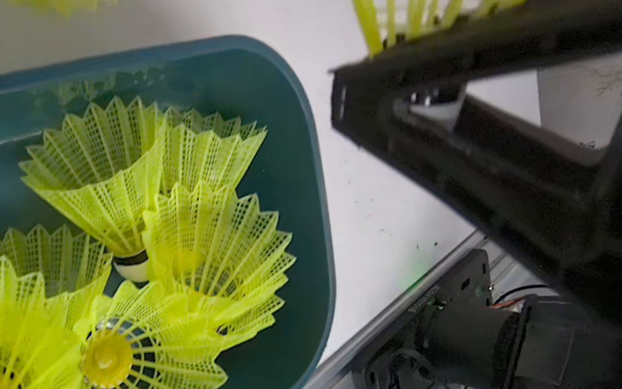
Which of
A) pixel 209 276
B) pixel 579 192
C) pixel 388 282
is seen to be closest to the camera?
pixel 579 192

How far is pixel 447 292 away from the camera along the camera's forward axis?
49.4 centimetres

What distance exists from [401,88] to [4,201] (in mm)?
166

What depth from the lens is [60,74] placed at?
0.534 ft

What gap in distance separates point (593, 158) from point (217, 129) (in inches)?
6.01

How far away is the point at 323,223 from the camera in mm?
273

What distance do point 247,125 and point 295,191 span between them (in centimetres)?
4.0

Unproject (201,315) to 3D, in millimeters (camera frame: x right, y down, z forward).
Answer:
(-44, 46, 201)

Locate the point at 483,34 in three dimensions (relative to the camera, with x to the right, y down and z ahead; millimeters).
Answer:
(32, -29, 125)

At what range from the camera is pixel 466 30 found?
130 mm

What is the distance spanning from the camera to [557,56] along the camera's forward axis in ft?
0.393

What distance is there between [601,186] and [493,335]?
34.7cm

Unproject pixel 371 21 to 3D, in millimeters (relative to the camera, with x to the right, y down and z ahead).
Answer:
(12, -39, 141)

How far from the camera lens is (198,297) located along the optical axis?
0.205 metres

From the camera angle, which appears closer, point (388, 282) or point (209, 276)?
point (209, 276)

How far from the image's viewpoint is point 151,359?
0.722 feet

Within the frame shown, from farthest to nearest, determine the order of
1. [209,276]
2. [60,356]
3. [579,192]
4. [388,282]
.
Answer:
1. [388,282]
2. [209,276]
3. [60,356]
4. [579,192]

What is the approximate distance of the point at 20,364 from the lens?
0.157 metres

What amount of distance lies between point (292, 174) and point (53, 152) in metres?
0.120

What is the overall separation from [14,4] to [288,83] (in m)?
0.126

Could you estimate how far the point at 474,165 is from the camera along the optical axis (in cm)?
14.0

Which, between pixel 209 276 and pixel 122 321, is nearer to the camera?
pixel 122 321
